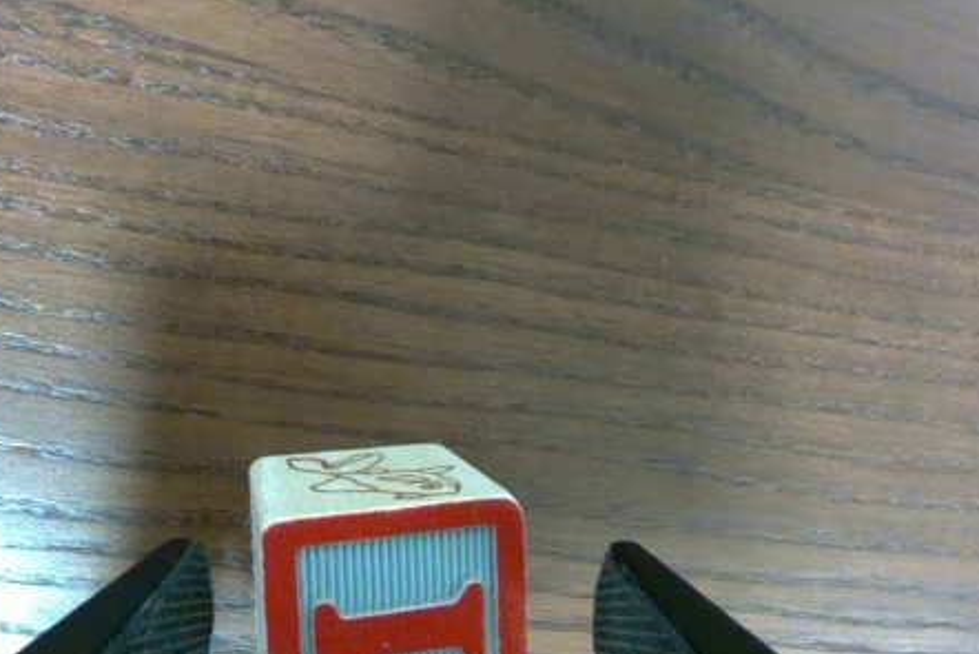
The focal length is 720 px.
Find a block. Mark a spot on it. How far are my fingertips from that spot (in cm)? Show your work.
Where the fingertips would meet: at (390, 579), depth ≈ 9.5 cm
Block: at (388, 530), depth ≈ 7.6 cm
Forward = object depth - fingertip depth = 7.6 - 9.5 = -1.9 cm
Right of the fingertips ≈ 0.0 cm
Down from the fingertips ≈ -1.2 cm
Distance = √(forward² + right² + down²) = √((-1.9)² + 0.0² + (-1.2)²) = 2.2 cm
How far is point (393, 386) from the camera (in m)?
0.110
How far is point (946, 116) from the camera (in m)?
0.133
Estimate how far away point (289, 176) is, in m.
0.105
